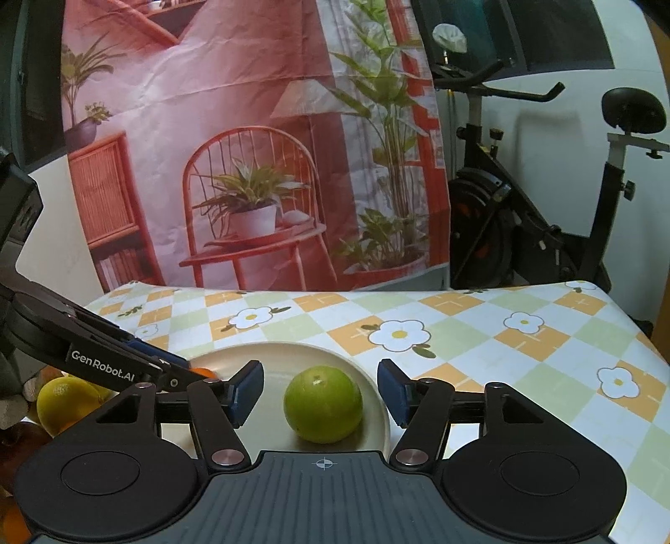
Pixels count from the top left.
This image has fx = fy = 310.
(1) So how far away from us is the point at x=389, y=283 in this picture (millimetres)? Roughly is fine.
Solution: Approx. 1128 millimeters.
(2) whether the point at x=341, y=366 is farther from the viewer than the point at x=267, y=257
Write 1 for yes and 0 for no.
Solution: 0
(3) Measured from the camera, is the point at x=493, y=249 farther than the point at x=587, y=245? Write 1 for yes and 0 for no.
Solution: 1
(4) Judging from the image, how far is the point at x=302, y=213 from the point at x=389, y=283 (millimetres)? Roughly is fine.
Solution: Approx. 416 millimeters.
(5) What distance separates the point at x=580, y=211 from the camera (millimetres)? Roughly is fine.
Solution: Approx. 837 millimeters.
